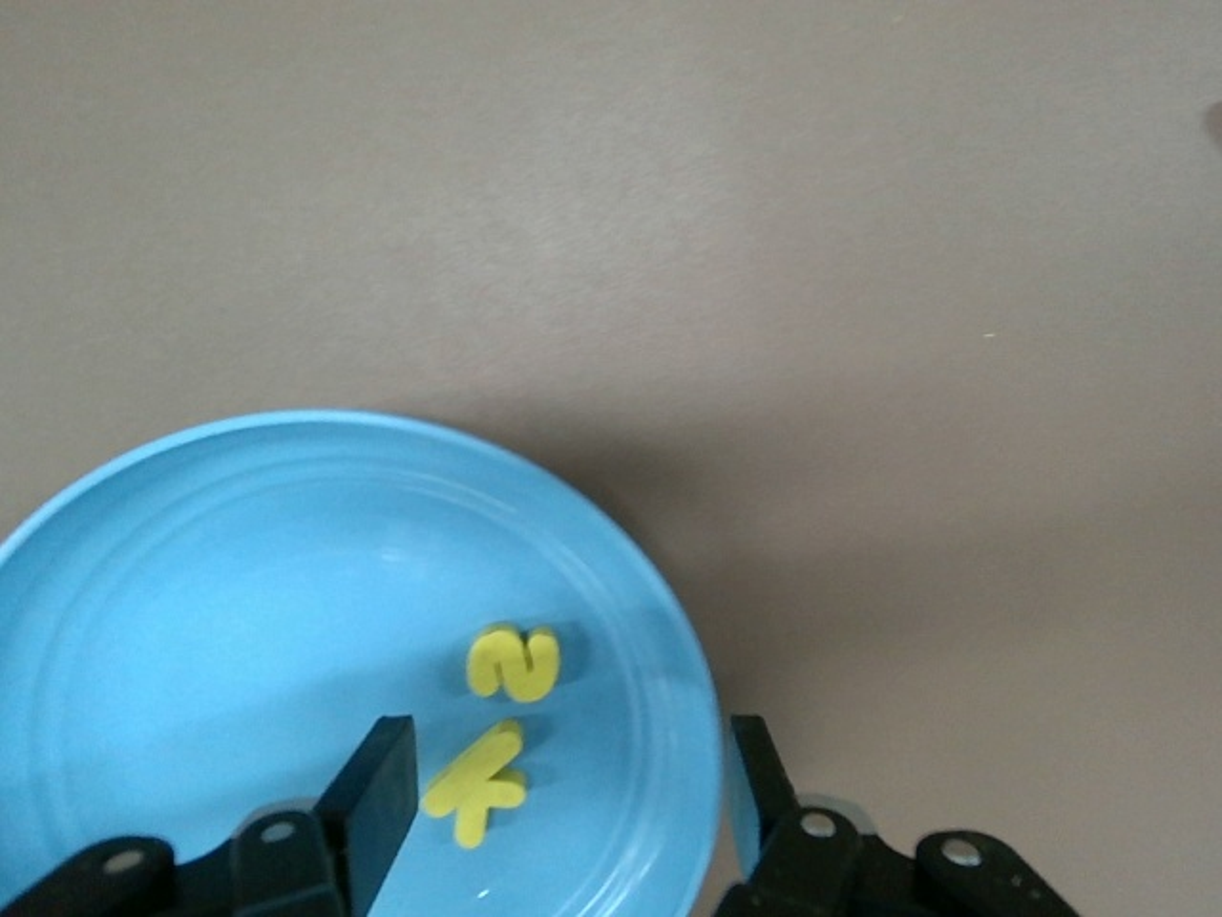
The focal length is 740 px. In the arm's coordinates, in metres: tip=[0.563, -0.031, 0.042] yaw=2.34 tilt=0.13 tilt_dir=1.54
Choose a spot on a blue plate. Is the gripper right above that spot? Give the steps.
Blue plate: at (264, 583)
Where the gripper would land: (566, 664)
Offset right in the picture: about -0.079 m
Offset up in the picture: about 0.026 m
Picture right, in the arm's axes = (cos(yaw), sin(yaw)) = (cos(2.34), sin(2.34)) = (-0.696, 0.718)
Picture up, in the arm's axes = (-sin(yaw), cos(yaw)) = (-0.718, -0.696)
Move = offset right * picture right + offset up * picture up = -0.079 * (-0.696, 0.718) + 0.026 * (-0.718, -0.696) = (0.036, -0.075) m
Goal = tip + move = (0.563, -0.031) + (0.036, -0.075) = (0.599, -0.106) m
Length of the move = sqrt(0.036^2 + (-0.075)^2) = 0.083 m
Lined up (within 0.02 m)? 0.083 >= 0.02, so no
